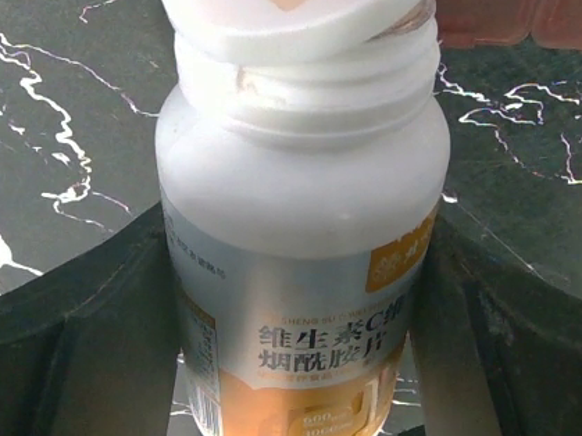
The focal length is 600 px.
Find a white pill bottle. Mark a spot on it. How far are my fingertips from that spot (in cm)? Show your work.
Where the fingertips would meet: at (294, 206), depth ≈ 14.9 cm
White pill bottle: at (304, 139), depth ≈ 8.1 cm
Ahead = object depth - fingertip depth = 8.1 - 14.9 = -6.8 cm
Right of the fingertips ≈ 0.2 cm
Down from the fingertips ≈ -1.7 cm
Distance = √(ahead² + right² + down²) = √((-6.8)² + 0.2² + (-1.7)²) = 7.0 cm
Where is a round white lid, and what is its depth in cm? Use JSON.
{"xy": [256, 28], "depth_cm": 7.0}
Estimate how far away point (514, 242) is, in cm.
18.9
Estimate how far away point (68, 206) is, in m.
0.18
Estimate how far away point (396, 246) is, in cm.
9.2
